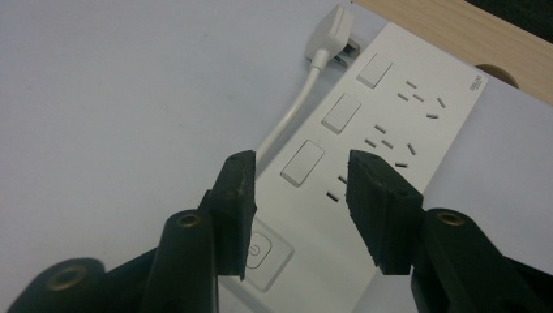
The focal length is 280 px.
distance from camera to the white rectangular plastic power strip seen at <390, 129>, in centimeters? About 18 cm.
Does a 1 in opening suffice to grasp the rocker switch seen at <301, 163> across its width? Yes.
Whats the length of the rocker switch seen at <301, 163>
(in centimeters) About 3 cm.
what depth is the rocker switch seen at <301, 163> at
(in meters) About 0.17 m.
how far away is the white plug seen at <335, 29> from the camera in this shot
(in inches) About 8 in.
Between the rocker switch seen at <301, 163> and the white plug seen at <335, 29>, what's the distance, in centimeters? About 10 cm.
